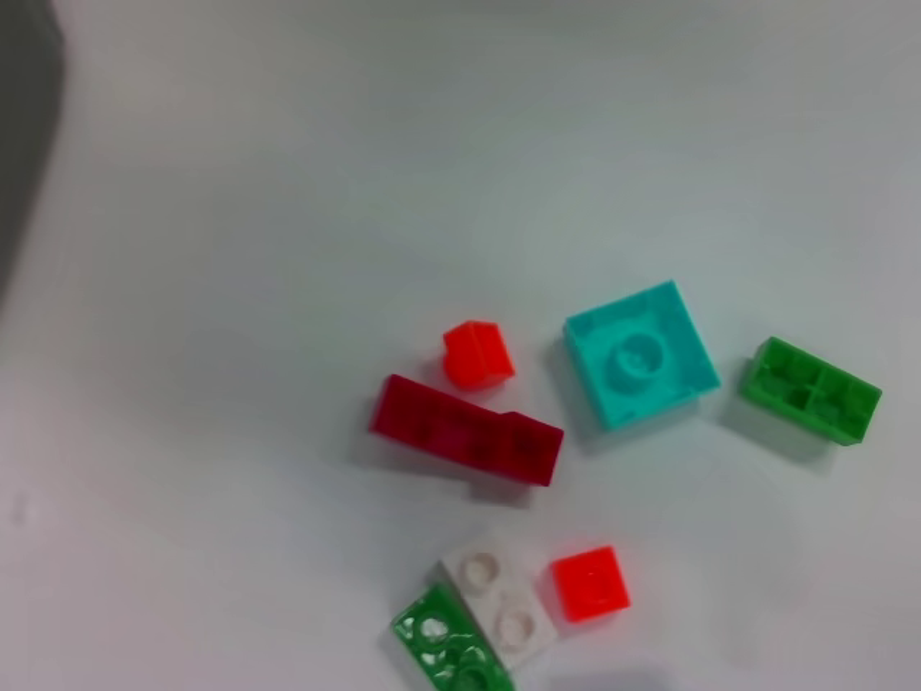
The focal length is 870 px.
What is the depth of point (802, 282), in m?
0.25
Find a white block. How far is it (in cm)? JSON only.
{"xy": [504, 603], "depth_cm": 21.6}
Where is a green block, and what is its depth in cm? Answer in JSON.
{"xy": [787, 380], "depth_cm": 23.5}
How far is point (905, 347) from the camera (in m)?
0.24
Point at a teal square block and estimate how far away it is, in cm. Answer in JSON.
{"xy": [638, 351], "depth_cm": 23.6}
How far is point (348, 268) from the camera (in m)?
0.25
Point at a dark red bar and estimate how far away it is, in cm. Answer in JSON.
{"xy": [510, 445], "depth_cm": 22.6}
